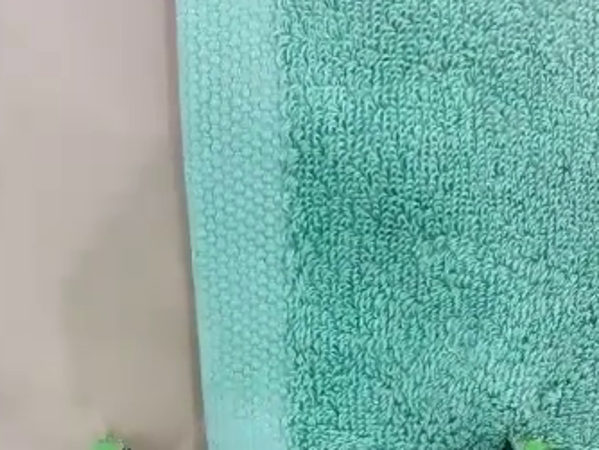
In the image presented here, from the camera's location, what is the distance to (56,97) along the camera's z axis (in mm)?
125

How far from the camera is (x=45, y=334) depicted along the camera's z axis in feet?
0.45

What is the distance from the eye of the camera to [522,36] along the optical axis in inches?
4.88

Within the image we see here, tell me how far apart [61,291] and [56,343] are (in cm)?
1.3

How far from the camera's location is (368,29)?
0.404 feet

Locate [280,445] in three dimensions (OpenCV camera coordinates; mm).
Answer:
(-4, 50, 141)

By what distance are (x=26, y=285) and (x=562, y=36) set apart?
12.6 cm

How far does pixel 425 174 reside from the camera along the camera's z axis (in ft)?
0.42

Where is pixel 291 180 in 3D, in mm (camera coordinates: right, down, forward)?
(-2, -9, 129)

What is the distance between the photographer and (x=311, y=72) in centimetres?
12.5

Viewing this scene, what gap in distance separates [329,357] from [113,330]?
0.155 ft

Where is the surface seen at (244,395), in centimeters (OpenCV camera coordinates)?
(-1.2, 3.7, 13.9)

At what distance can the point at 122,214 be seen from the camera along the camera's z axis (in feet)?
0.43

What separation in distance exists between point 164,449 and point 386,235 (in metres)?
0.07

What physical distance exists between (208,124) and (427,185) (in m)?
0.04

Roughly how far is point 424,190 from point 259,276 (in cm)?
3.8

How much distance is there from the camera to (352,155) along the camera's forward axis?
0.420ft

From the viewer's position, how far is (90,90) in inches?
4.92
